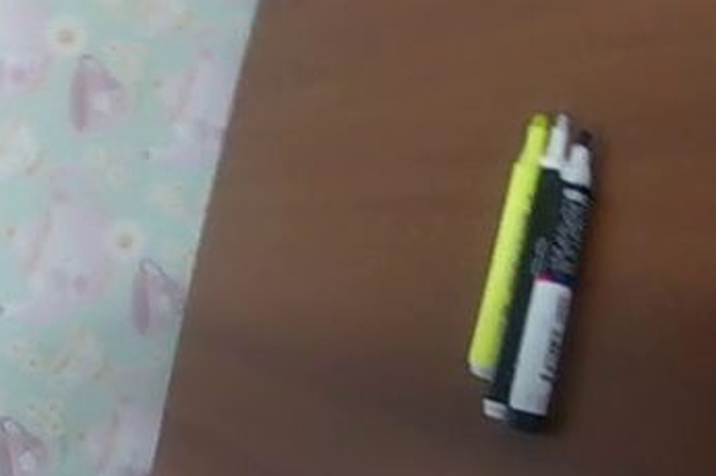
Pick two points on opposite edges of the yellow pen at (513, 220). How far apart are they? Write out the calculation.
Physical size ≈ 12.3 cm
Edge pixels: (478, 377), (537, 117)
Apparent size = √((537 − 478)² + (377 − 117)²) = 267 px
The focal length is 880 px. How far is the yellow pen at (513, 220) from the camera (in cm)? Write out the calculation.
Distance from the camera = focal length × physical size ÷ apparent size = 880 × 12.3 ÷ 267 = 40.5 cm
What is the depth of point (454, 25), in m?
0.486
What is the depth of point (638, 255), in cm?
34.7
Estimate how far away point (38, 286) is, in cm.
70.7
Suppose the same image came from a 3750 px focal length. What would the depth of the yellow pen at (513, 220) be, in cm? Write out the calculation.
Distance from the camera = focal length × physical size ÷ apparent size = 3750 × 12.3 ÷ 267 = 172.8 cm
